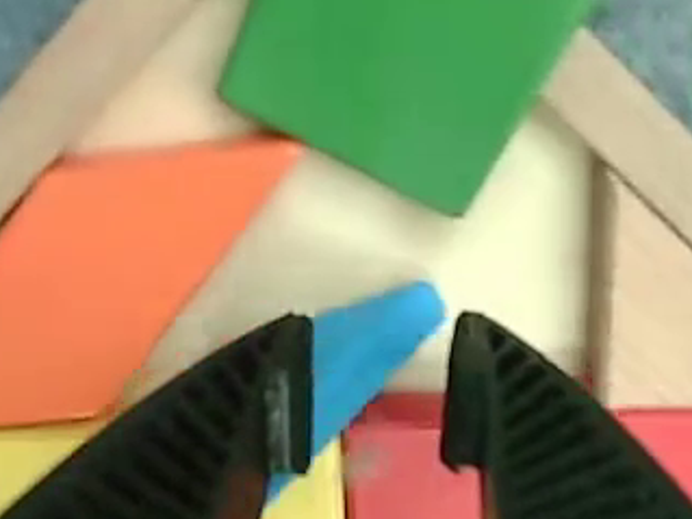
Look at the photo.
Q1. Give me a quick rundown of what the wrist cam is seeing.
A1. Two black gripper fingers are reaching in from the bottom, with a blue piece between them. Around it are flat coloured pieces in several colours on a pale wooden base with wooden edging. A bit of blue-grey surface shows in the top corners.

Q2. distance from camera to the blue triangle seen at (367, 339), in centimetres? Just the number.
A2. 12.8

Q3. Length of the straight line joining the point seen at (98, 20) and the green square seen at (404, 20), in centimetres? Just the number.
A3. 3.9

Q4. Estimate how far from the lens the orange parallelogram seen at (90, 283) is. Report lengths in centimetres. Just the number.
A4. 13.3

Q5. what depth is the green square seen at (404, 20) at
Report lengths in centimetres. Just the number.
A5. 11.2

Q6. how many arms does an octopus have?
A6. An octopus has eight arms.

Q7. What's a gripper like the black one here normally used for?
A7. It's used to grasp, hold and move objects.

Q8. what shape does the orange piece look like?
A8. It looks like a parallelogram, partly cut off by the frame.

